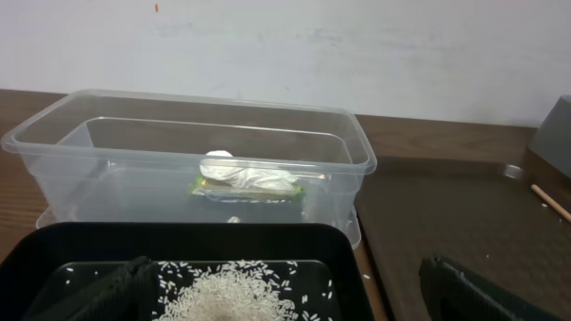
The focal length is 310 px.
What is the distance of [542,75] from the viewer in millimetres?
584

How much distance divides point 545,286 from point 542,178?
0.699ft

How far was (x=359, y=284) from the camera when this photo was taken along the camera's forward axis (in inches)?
9.28

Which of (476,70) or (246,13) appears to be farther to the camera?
(476,70)

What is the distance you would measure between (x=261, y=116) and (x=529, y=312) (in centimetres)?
33.0

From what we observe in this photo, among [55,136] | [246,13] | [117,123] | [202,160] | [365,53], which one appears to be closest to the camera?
[202,160]

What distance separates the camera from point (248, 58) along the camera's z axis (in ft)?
1.81

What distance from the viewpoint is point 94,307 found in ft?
0.22

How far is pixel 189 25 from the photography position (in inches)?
20.56

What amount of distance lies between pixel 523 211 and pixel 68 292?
19.90 inches

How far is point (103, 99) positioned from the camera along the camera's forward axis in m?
0.35

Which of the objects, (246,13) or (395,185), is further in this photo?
(246,13)

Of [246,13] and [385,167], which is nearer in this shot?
[385,167]

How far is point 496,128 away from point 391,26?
0.31 meters

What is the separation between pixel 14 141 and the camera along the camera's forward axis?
0.24m

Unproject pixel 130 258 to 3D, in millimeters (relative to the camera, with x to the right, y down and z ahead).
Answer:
(-138, 87, 272)

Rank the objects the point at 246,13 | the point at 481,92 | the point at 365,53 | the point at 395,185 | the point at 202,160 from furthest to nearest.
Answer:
the point at 481,92, the point at 365,53, the point at 246,13, the point at 395,185, the point at 202,160

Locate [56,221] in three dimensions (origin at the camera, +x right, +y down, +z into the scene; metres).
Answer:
(-0.224, 0.060, 0.299)

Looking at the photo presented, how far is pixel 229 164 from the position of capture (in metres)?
0.26

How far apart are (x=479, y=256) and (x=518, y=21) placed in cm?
45.6

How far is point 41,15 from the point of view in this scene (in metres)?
0.51

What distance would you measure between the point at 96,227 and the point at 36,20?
46.3 centimetres

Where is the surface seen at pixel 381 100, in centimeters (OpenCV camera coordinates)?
(18.8, -11.8, 60.2)
